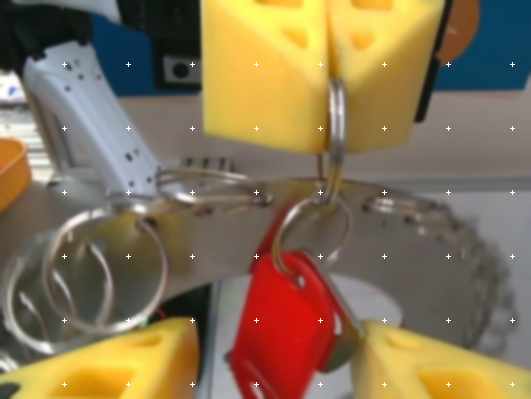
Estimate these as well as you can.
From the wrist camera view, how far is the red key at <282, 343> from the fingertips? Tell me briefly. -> That's about 0.5 centimetres.
